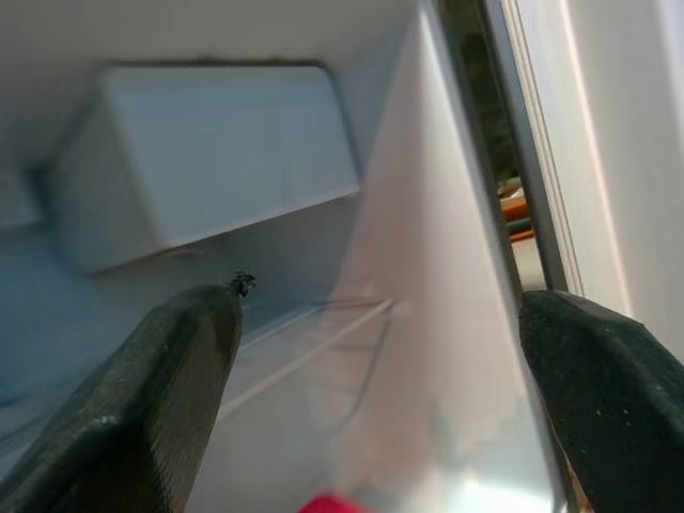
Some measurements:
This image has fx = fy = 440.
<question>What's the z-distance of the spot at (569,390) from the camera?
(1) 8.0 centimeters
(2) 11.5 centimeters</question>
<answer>1</answer>
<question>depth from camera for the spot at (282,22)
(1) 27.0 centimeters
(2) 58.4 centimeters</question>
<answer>1</answer>
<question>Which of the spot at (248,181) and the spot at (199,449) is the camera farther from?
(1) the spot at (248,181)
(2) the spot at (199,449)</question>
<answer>1</answer>
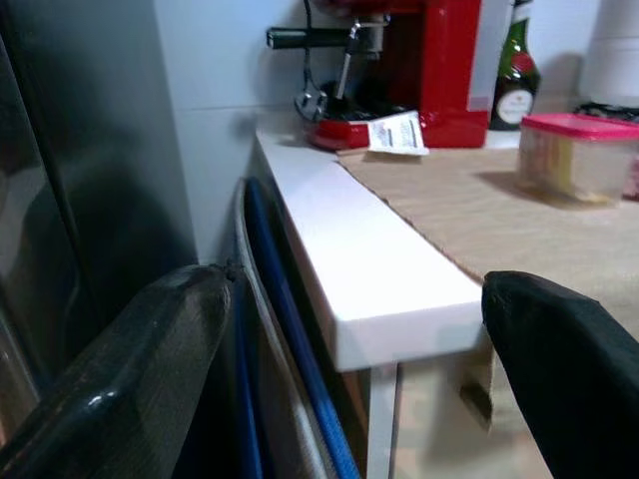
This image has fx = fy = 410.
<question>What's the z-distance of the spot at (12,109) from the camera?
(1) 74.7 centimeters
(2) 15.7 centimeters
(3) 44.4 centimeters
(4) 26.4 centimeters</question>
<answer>2</answer>
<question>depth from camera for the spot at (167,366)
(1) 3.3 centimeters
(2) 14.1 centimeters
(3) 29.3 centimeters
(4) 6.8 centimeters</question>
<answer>4</answer>
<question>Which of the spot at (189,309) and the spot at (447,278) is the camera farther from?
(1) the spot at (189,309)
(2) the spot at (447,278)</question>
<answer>2</answer>
